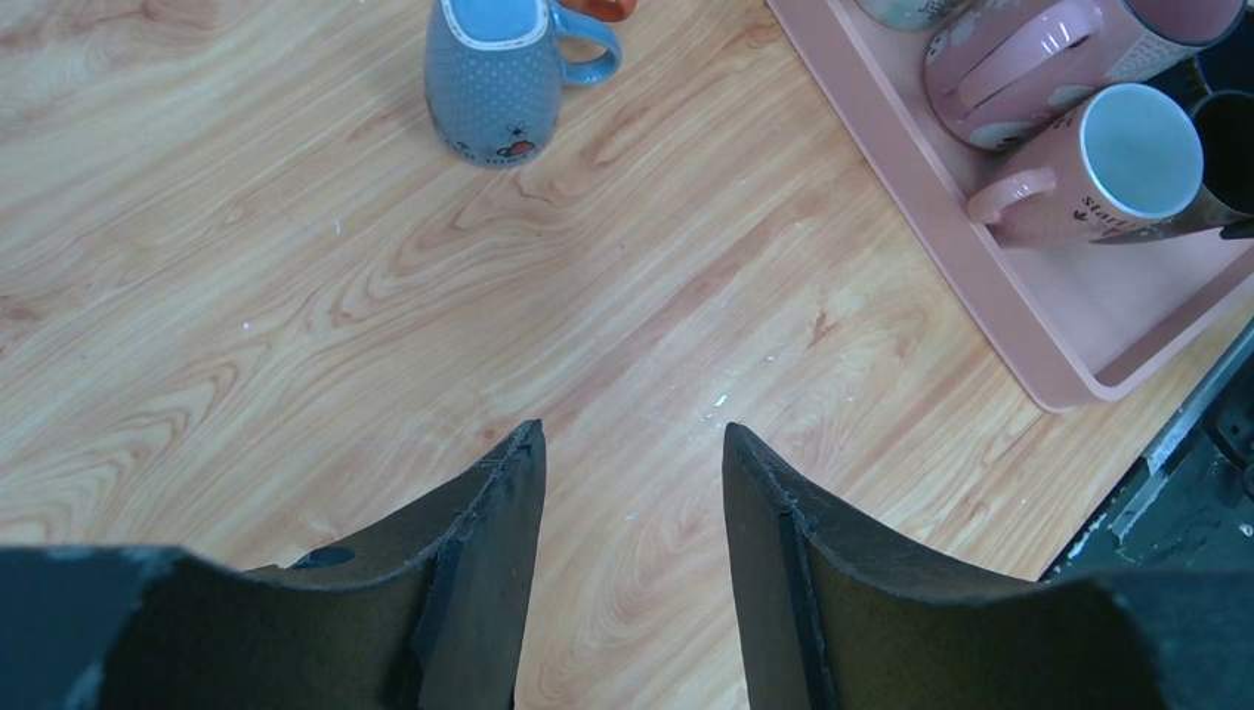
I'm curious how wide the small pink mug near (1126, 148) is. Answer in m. 0.062
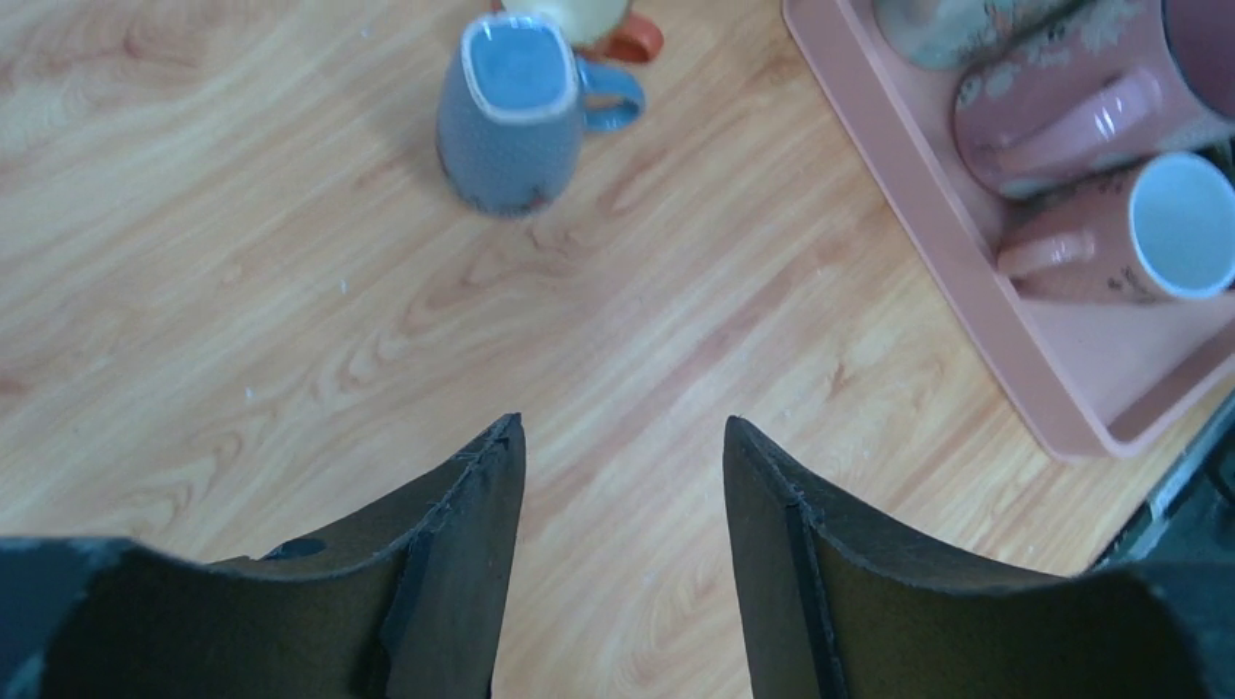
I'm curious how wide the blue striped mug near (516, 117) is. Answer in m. 0.063
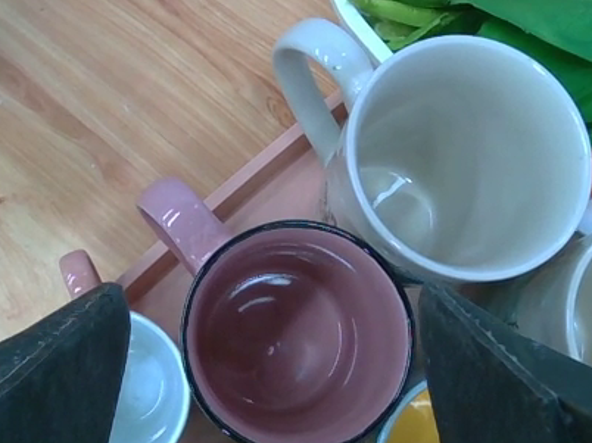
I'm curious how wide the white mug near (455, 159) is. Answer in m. 0.090
